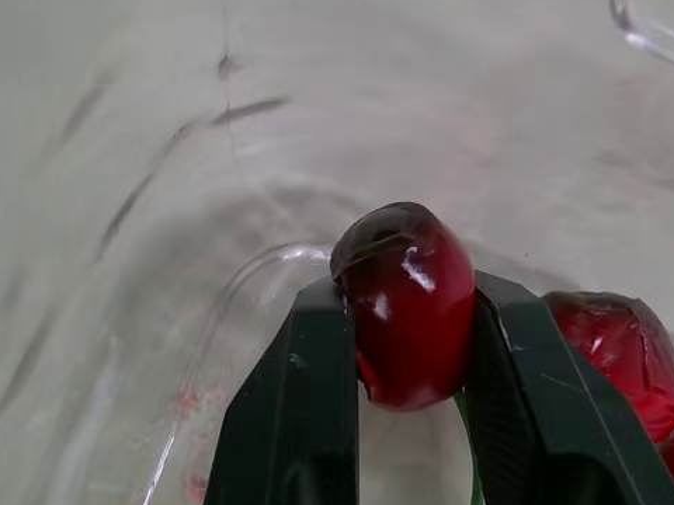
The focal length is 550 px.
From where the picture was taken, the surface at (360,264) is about 8.3 centimetres away.
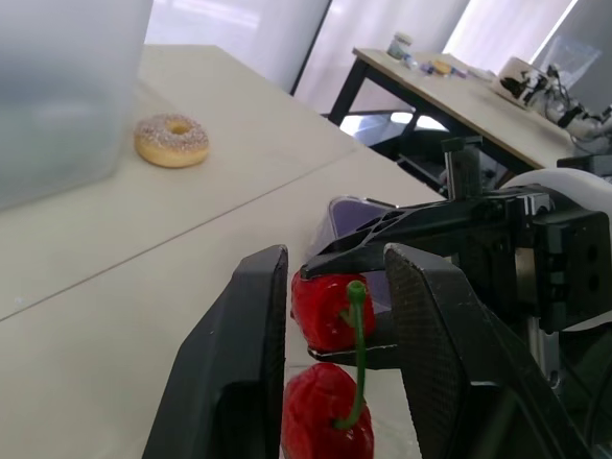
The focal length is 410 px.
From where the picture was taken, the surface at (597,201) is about 14.1 centimetres away.
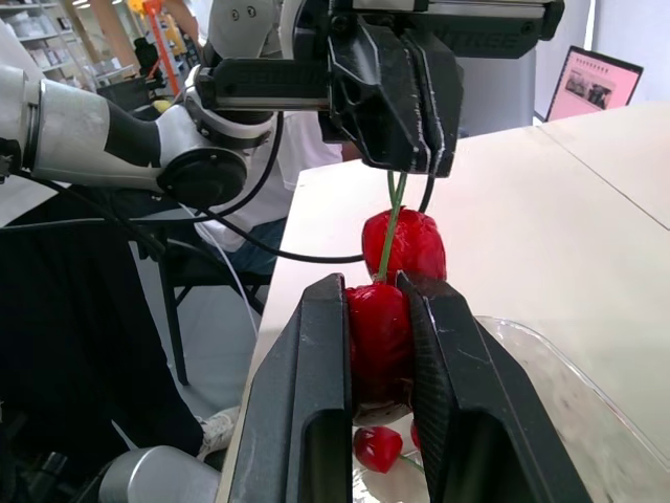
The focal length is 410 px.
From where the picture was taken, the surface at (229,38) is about 23.4 centimetres away.
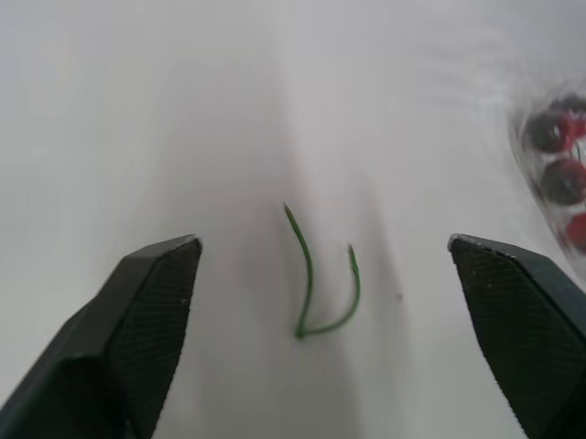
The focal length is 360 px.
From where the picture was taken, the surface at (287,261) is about 14.1 centimetres away.
